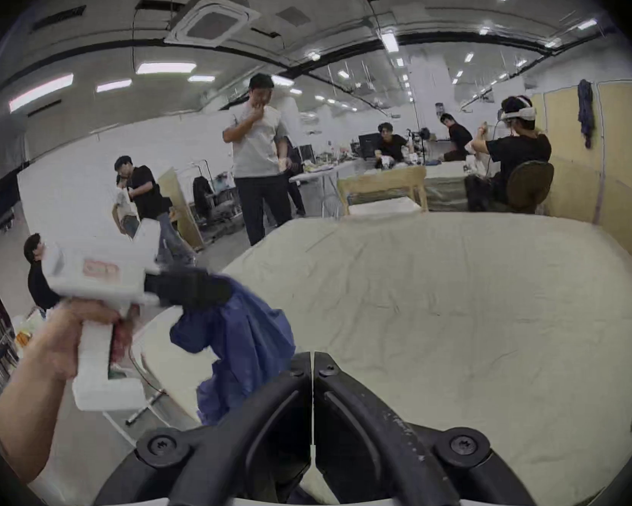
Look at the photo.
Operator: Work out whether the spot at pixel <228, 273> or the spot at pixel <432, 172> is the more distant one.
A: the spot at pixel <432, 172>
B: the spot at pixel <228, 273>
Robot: A: the spot at pixel <432, 172>
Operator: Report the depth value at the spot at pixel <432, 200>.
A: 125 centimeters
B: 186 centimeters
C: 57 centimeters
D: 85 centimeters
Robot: B: 186 centimeters
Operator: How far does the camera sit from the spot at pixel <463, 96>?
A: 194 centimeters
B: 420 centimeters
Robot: B: 420 centimeters
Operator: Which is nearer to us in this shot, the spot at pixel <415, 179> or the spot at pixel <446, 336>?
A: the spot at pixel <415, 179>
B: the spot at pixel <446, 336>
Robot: B: the spot at pixel <446, 336>
